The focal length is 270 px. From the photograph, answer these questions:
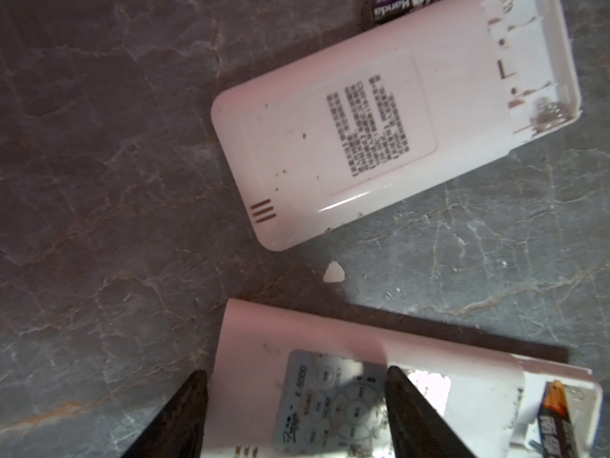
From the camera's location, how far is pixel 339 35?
102mm

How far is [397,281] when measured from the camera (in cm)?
11.4

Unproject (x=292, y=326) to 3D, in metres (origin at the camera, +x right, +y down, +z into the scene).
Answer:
(-0.005, 0.032, 0.097)

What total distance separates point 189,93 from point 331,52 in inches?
2.07

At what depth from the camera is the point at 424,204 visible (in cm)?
11.2

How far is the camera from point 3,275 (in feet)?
0.319

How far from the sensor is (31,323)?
0.100 metres

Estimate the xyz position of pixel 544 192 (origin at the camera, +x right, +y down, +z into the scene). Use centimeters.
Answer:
(10.0, -1.4, 11.8)

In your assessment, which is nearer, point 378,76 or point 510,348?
point 378,76

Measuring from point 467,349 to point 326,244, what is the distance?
0.215 ft

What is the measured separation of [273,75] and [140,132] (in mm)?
53

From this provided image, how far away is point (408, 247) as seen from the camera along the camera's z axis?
0.113 meters

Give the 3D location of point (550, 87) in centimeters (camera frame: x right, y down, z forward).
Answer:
(8.9, -4.8, 10.1)

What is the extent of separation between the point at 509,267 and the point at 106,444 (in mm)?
181

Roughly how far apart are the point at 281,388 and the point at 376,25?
125 mm

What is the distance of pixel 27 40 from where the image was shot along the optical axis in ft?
0.299

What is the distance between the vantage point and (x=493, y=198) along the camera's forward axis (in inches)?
4.54

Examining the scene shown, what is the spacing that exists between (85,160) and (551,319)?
20.0 cm

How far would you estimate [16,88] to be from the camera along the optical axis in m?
0.092

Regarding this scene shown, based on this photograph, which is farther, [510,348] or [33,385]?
[510,348]
